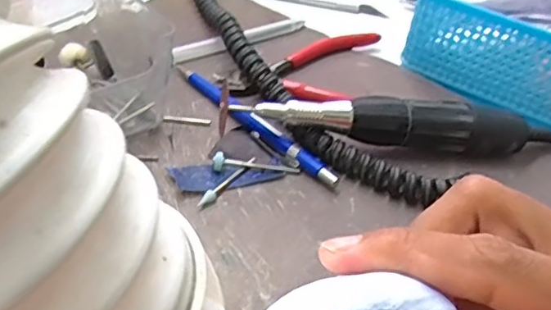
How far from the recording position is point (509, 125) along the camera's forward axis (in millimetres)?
335

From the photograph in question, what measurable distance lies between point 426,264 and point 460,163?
0.197m

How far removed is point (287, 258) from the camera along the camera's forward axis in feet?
0.896

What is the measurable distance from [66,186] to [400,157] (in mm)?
274

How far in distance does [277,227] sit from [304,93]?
0.105 metres

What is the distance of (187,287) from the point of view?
0.105 meters

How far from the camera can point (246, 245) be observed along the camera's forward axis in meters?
0.276

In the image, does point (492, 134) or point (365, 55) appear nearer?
point (492, 134)

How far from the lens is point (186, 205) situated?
0.290 metres

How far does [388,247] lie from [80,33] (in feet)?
0.892

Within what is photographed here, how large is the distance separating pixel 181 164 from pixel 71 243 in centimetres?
23.2

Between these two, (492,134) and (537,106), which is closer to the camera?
(492,134)

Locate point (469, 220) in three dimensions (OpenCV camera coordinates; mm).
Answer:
(59, 20, 180)

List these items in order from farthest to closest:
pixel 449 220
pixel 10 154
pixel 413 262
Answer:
1. pixel 449 220
2. pixel 413 262
3. pixel 10 154

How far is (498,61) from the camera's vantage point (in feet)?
1.222

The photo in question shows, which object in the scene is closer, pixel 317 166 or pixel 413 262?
pixel 413 262

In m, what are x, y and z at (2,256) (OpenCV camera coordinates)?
(-0.034, 0.012, 0.072)

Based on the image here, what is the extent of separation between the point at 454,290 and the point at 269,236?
138 mm

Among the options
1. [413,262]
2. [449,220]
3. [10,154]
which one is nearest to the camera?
[10,154]

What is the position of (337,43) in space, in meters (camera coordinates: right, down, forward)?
(0.045, -0.081, 0.428)

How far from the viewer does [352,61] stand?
16.52 inches

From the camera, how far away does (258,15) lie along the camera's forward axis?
44.2 cm

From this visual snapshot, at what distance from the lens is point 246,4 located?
1.468 ft
